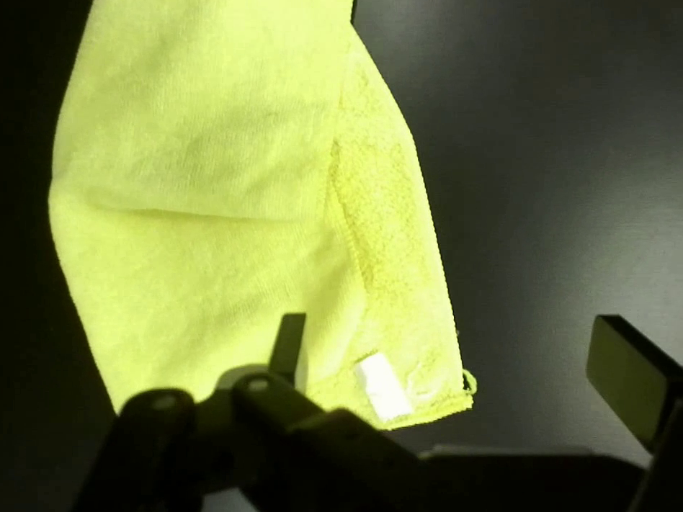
Measured from the camera, the white tag at (x=384, y=386) is two hundred eighty-six millimetres away.
In this image, the depth of the surface at (x=280, y=290) is roughly two hundred eighty-one millimetres.
Of the surface at (x=625, y=330) and the surface at (x=626, y=75), the lower depth value goes to the surface at (x=625, y=330).
The camera sees the surface at (x=343, y=109) at a depth of two hundred sixty-eight millimetres.
The range from the camera to the surface at (x=383, y=104) is two hundred sixty-nine millimetres.
In this image, the depth of the surface at (x=518, y=39) is roughly two hundred sixty-eight millimetres.
A straight line from the surface at (x=518, y=39) to the white tag at (x=384, y=386) would be one hundred ninety-four millimetres long.
The estimated distance from the surface at (x=280, y=290) to the surface at (x=626, y=75) is two hundred eight millimetres.
